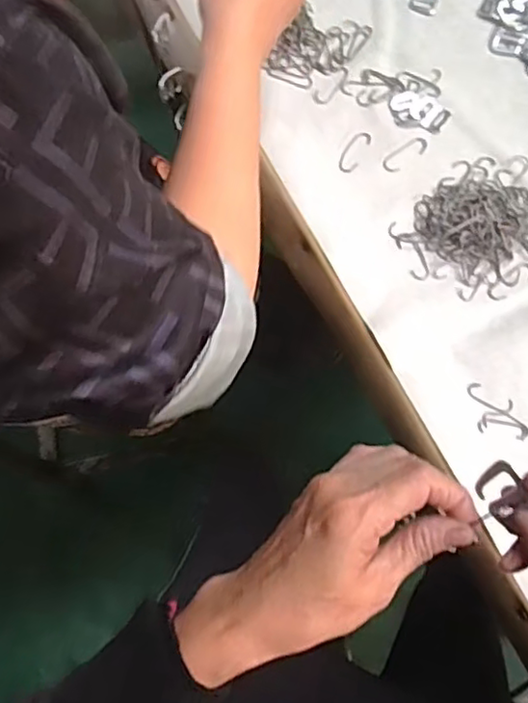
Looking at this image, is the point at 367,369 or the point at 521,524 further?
the point at 367,369

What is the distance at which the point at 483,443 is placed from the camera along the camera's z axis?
17.77 inches

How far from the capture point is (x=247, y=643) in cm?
30.5

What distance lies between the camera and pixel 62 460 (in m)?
1.16

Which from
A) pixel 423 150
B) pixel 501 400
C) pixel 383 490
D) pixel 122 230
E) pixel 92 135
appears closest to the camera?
pixel 92 135

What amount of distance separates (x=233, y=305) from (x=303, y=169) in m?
0.22

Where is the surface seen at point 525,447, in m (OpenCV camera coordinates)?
(0.189, 0.068, 0.449)

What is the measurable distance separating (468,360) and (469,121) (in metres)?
0.21

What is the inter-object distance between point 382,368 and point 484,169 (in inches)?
7.76

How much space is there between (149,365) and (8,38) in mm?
147

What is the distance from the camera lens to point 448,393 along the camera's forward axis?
0.46 m

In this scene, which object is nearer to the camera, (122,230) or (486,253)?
(122,230)

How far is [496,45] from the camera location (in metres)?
0.55

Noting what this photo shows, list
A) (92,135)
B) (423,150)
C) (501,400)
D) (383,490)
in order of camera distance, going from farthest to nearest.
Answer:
(423,150), (501,400), (383,490), (92,135)

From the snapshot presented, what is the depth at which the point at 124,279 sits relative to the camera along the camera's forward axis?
0.26 m

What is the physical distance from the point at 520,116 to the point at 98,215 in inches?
16.78

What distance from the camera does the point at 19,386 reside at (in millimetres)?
281

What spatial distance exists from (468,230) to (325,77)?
19.6 centimetres

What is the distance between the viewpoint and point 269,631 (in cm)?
30.1

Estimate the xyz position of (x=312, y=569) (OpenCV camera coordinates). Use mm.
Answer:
(23, 97, 291)

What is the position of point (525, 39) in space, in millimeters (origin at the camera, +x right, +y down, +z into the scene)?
(238, -284, 540)

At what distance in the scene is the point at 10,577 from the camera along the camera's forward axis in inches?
55.72

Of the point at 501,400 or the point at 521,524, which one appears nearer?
the point at 521,524
